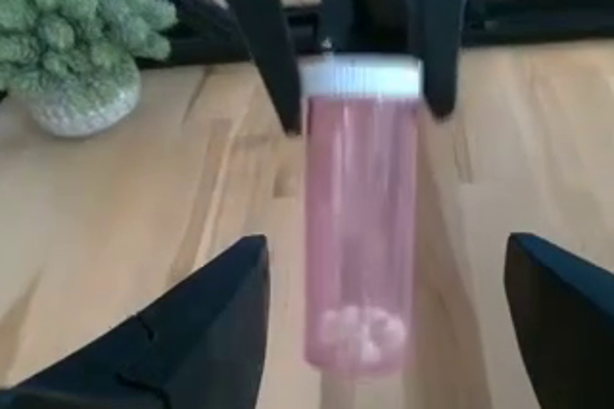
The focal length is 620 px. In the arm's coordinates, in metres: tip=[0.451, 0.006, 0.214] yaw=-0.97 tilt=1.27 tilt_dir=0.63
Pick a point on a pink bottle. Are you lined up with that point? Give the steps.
Pink bottle: at (361, 239)
Spot straight below the gripper: (401, 348)
Error right in the image ≈ -0.006 m
Error up in the image ≈ 0.018 m
Image right, in the arm's axes = (cos(yaw), sin(yaw)) = (cos(-0.97), sin(-0.97)) = (0.565, -0.825)
Image up, in the arm's axes = (-sin(yaw), cos(yaw)) = (0.825, 0.565)
Move = error right · image right + error up · image up = -0.006 · (0.565, -0.825) + 0.018 · (0.825, 0.565) = (0.011, 0.015) m
Goal = tip + move = (0.451, 0.006) + (0.011, 0.015) = (0.462, 0.021) m
Distance to move = √(0.011² + 0.015²) = 0.019 m
Lined up (within 0.02 m)? 0.019 < 0.02, so yes
